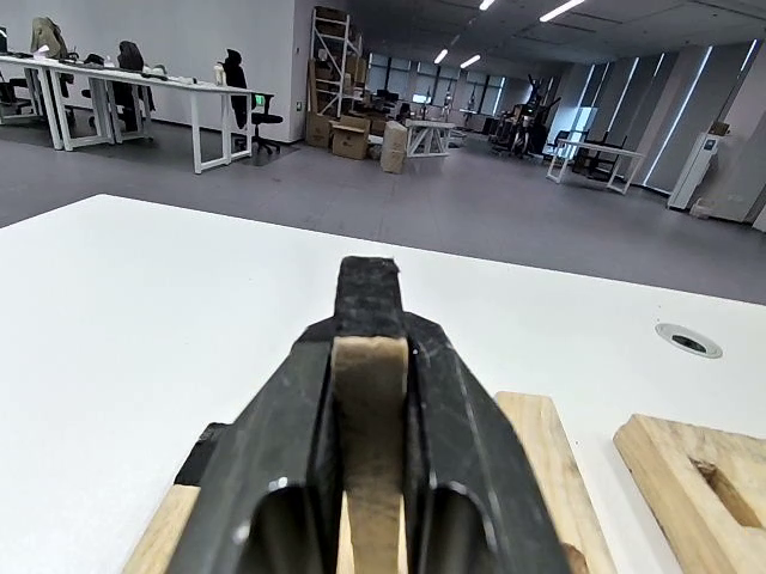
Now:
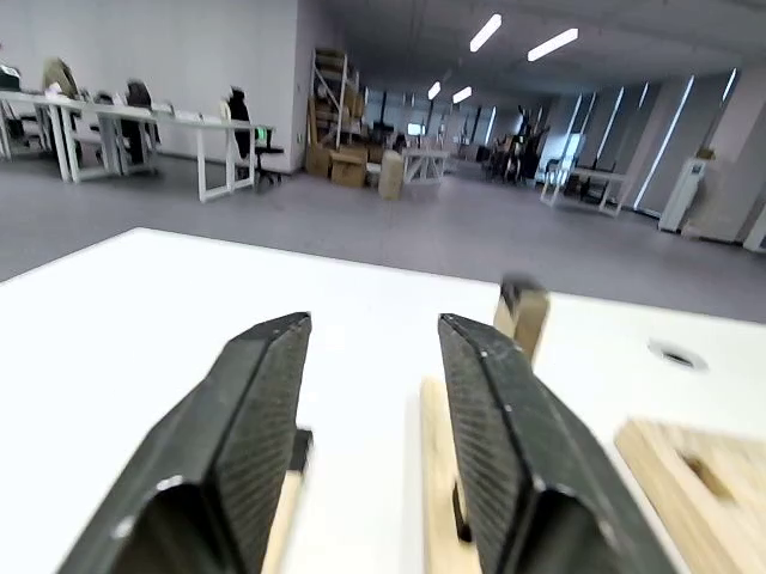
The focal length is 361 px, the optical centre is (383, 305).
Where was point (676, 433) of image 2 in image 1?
[688, 435]
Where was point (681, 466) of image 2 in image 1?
[694, 476]
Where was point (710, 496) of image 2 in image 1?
[728, 516]
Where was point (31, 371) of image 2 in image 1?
out of view
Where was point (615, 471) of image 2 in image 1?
on the gripper
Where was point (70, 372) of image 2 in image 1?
out of view
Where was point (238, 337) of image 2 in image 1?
on the gripper
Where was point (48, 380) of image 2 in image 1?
out of view
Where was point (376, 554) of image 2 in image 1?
out of view
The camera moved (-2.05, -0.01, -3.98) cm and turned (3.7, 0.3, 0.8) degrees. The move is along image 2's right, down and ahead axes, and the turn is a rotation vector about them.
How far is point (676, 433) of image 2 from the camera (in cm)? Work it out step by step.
In image 1: (688, 435)
Lens distortion: small
Corrected for the turn = (688, 435) rotated by (-3.7, -0.3, -0.8) degrees = (694, 457)
Parallax in y = 457 - 433 = 24 px
Pixels from centre = 457 - 305 = 152 px
Depth = (focal length · move down - pixels from centre · move ahead) / parallax = (361 · (-0.01) - 152 · (-3.98)) / 24 = (-3.61 - (-604.96)) / 24 = 601.35 / 24 = 25.1 cm
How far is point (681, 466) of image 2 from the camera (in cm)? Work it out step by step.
In image 1: (694, 476)
Lens distortion: small
Corrected for the turn = (694, 476) rotated by (-3.7, -0.3, -0.8) degrees = (704, 500)
Parallax in y = 500 - 466 = 34 px
Pixels from centre = 500 - 305 = 195 px
Depth = (focal length · move down - pixels from centre · move ahead) / parallax = (361 · (-0.01) - 195 · (-3.98)) / 34 = (-3.61 - (-776.1)) / 34 = 772.49 / 34 = 22.7 cm
